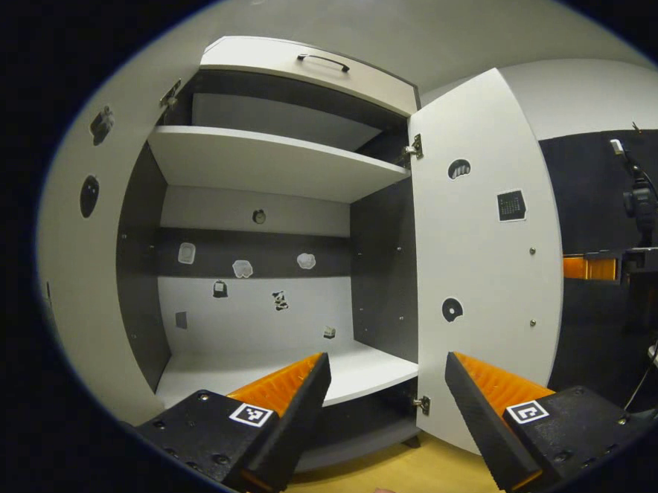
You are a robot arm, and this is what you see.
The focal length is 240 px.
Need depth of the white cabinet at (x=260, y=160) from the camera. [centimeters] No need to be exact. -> 38 cm
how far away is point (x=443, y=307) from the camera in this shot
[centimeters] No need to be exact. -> 33 cm
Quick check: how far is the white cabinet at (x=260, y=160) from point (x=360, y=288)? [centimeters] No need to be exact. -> 40 cm
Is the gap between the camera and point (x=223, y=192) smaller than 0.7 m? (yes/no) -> Yes
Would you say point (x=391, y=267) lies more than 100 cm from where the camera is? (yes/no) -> No
